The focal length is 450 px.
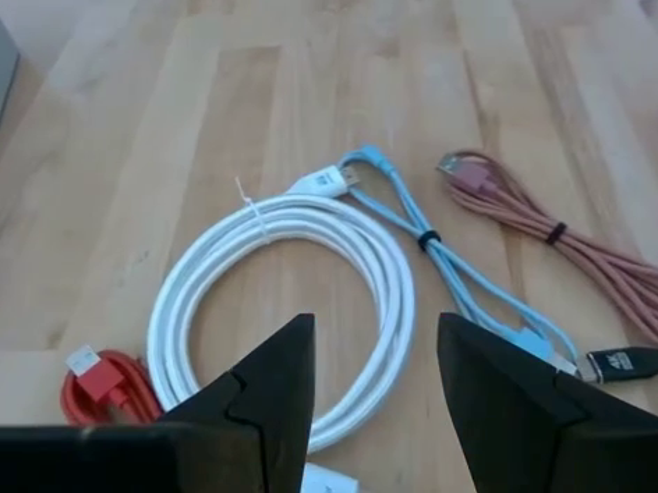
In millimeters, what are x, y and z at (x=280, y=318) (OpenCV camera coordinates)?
(-25, 37, 231)

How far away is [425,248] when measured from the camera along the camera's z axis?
241 mm

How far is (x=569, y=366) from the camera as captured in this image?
199mm

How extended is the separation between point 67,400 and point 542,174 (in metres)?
0.28

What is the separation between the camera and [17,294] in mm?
254

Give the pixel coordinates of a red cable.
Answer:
(110, 385)

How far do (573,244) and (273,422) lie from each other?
8.50 inches

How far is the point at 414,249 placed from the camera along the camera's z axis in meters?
0.25

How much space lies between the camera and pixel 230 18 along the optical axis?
15.29 inches

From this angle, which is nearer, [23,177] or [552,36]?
[23,177]

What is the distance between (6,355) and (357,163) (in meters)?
0.22

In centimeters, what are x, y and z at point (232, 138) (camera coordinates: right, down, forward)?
(-6.6, -7.3, 30.7)

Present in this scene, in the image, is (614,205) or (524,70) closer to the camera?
(614,205)

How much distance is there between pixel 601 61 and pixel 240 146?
262 mm

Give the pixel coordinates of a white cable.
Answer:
(287,308)

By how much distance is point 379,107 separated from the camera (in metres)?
0.31

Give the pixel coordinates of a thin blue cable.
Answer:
(464, 297)

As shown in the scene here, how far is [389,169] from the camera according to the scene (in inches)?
10.57

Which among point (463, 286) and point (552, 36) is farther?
point (552, 36)

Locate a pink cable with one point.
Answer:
(594,266)

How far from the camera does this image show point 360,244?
23.0 cm
